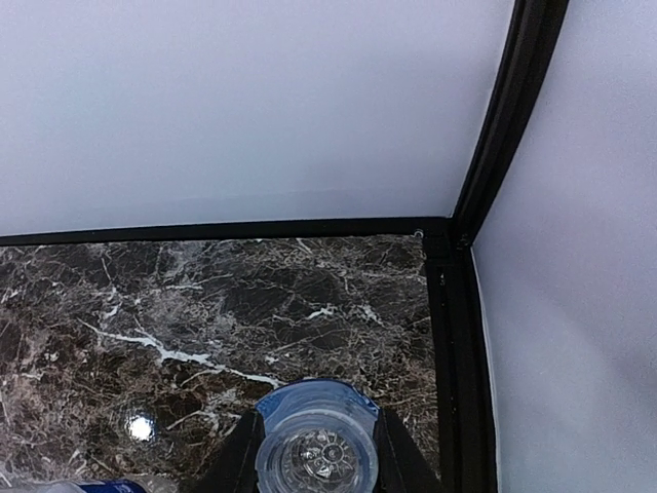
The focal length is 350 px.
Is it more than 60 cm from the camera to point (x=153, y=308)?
no
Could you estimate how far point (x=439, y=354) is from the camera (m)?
0.336
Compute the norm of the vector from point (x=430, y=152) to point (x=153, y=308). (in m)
0.348
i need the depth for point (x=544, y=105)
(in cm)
22.8
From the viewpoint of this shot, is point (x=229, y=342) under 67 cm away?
yes
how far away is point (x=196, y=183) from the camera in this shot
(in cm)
37.7
